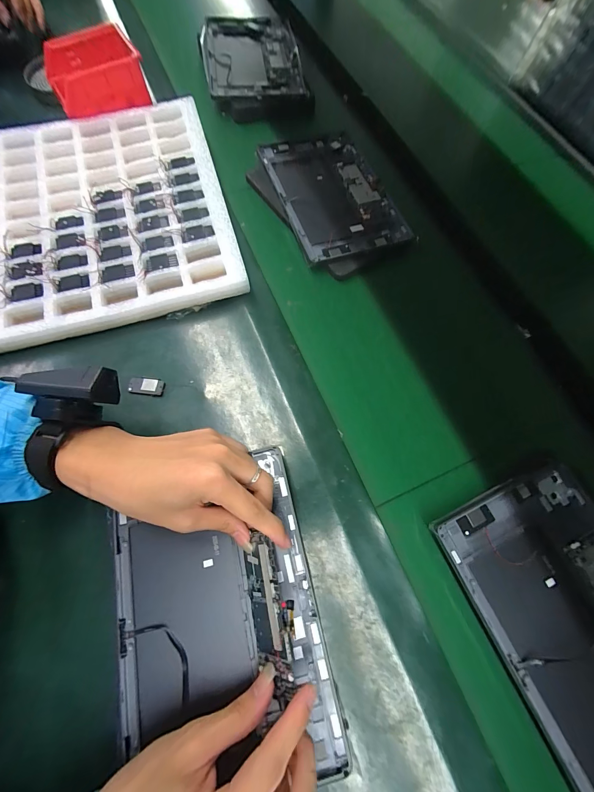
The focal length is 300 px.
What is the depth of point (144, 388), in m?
0.353
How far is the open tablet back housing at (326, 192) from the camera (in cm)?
49.5
